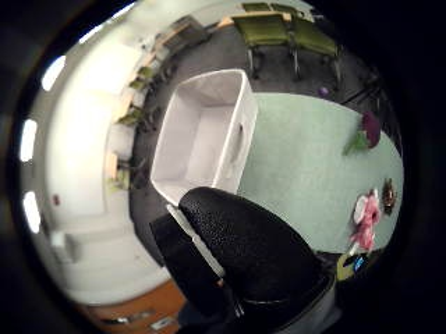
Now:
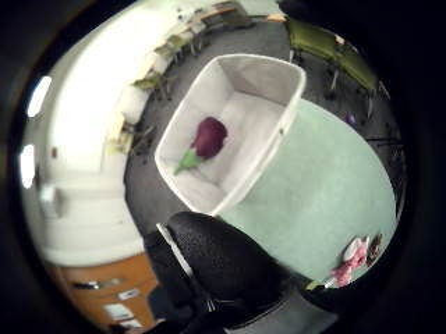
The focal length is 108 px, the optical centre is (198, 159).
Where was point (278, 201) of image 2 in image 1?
[267, 186]
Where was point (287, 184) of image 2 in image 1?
[270, 169]
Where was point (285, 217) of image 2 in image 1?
[280, 199]
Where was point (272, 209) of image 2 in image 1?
[265, 195]
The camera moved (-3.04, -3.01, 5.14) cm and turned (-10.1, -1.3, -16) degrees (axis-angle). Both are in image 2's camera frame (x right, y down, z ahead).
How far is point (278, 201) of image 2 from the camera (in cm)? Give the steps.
Same point in image 1: (267, 186)
Lens distortion: too large to triangulate
Estimated depth ≈ 24.4 cm
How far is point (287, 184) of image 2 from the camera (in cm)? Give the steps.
Same point in image 1: (270, 169)
Lens distortion: too large to triangulate
Estimated depth ≈ 23.6 cm
